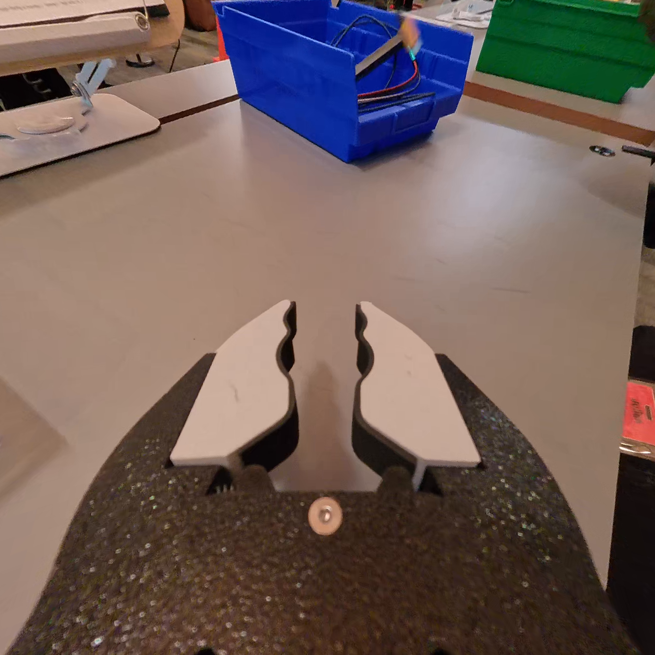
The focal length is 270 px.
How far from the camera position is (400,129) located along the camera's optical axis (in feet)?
1.142

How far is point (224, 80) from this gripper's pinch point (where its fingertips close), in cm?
59.6

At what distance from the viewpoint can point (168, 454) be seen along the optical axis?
63mm

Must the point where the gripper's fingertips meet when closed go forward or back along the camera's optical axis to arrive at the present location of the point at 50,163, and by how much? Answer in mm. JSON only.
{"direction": "forward", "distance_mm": 170}

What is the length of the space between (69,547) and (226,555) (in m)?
0.029

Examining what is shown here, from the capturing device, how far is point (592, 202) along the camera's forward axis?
330 millimetres

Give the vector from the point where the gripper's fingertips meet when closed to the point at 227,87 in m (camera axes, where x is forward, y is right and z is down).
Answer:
(0.335, -0.174, -0.406)

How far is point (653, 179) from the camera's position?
52.2 centimetres

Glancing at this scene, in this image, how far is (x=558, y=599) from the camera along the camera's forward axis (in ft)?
0.132

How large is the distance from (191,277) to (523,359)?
0.266m

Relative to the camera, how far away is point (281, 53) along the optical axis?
1.064 feet

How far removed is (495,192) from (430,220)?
11.2cm

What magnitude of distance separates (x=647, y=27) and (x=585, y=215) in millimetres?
211

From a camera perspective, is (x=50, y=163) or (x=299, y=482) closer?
(x=299, y=482)

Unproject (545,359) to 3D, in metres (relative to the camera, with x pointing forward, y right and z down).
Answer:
(0.202, 0.160, 0.024)

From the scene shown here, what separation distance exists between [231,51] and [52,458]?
1.747 feet

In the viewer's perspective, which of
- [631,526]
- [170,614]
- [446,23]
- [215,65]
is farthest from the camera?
[446,23]

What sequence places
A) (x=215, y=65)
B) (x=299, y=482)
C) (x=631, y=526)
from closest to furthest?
1. (x=299, y=482)
2. (x=631, y=526)
3. (x=215, y=65)

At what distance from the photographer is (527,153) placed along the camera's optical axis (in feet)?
1.302

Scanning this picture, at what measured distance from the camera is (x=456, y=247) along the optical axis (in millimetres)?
270

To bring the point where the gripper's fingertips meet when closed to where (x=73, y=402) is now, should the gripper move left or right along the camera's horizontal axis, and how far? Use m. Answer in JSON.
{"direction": "left", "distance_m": 0.153}

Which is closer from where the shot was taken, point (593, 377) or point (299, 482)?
point (299, 482)

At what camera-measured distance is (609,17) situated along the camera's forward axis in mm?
436

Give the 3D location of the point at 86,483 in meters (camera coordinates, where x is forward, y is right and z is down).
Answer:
(0.144, -0.126, 0.082)

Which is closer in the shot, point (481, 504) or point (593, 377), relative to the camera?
point (481, 504)

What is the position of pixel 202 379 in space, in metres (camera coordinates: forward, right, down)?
(0.082, -0.037, 0.015)

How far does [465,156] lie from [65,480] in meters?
0.516
